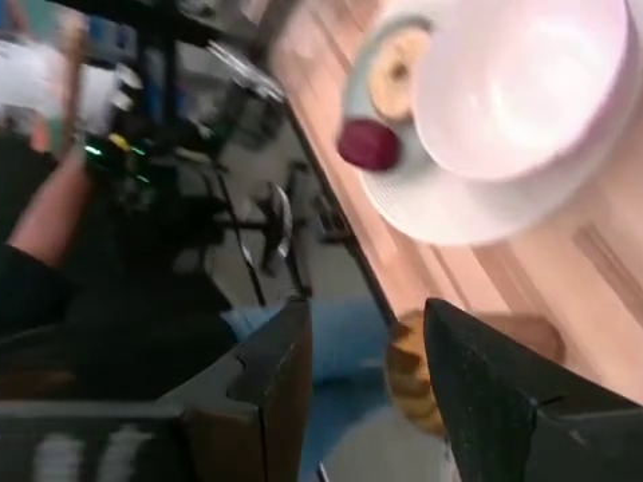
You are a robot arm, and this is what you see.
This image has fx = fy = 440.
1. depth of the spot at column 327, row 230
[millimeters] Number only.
605
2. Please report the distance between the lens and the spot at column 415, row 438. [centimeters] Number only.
161.6
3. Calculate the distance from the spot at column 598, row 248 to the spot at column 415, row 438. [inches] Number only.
57.3
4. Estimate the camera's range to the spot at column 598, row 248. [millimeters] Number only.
368
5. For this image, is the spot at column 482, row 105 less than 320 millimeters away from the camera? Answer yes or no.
No
